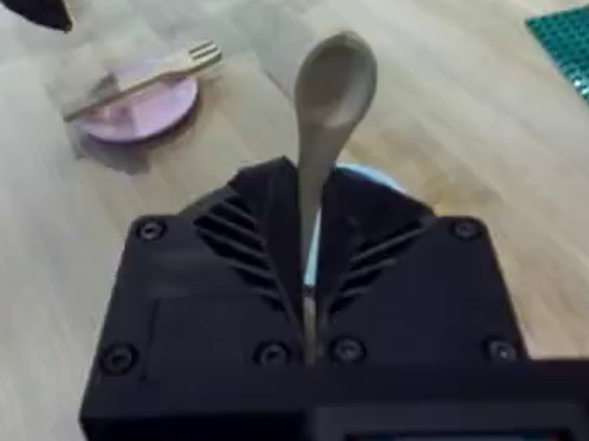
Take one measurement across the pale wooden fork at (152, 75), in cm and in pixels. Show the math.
Actual size ≈ 11.2 cm
Endpoints: (64, 109), (218, 50)
Size in the image = √((218 - 64)² + (109 - 50)²) = 165 px
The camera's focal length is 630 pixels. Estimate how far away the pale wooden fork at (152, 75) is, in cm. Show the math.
Depth = focal length · actual size / size in the image = 630 · 11.2 / 165 = 42.8 cm
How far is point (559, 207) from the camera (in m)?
0.326
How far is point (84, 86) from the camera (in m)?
0.452
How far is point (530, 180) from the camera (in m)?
0.341
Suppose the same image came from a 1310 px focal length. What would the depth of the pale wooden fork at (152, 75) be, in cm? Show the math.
Depth = focal length · actual size / size in the image = 1310 · 11.2 / 165 = 88.9 cm
